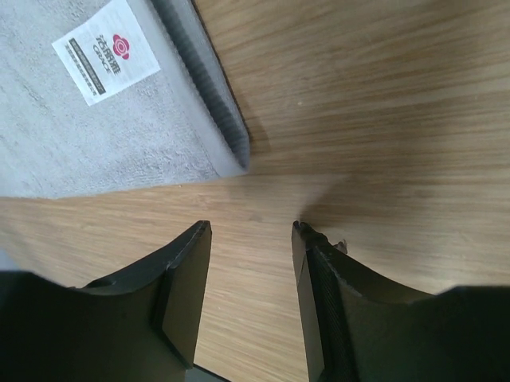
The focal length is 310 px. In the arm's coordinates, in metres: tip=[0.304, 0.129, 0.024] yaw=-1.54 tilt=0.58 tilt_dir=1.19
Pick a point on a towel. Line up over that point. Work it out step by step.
Towel: at (117, 103)
Spot straight below the gripper: (264, 212)
Offset right in the picture ≈ -0.083 m
Offset up in the picture ≈ 0.044 m
Picture right, in the arm's axes = (cos(yaw), sin(yaw)) = (cos(-1.54), sin(-1.54)) = (0.031, -1.000)
Picture up, in the arm's axes = (-sin(yaw), cos(yaw)) = (1.000, 0.031)
Move = offset right × picture right + offset up × picture up = -0.083 × (0.031, -1.000) + 0.044 × (1.000, 0.031) = (0.041, 0.084) m
Goal = tip + move = (0.304, 0.129) + (0.041, 0.084) = (0.345, 0.213) m
Distance to move = √(0.041² + 0.084²) = 0.093 m
Lined up before moving (within 0.02 m)? 0.093 ≥ 0.02, so no
